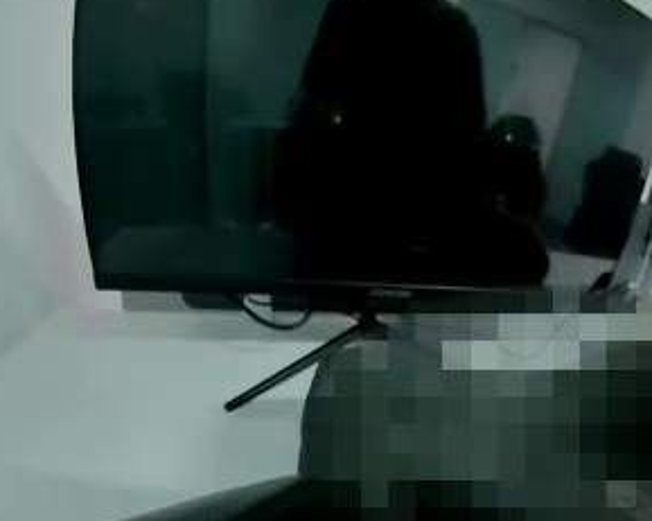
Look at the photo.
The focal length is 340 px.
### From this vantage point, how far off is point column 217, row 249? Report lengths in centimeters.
Close to 31.2 cm.

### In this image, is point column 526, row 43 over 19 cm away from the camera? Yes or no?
Yes

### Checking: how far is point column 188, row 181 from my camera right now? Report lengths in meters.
The camera is 0.287 m from point column 188, row 181.

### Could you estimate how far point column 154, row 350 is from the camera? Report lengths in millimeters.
Estimated at 403 mm.

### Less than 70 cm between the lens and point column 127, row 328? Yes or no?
Yes

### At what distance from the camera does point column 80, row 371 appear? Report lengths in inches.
Roughly 13.8 in from the viewpoint.

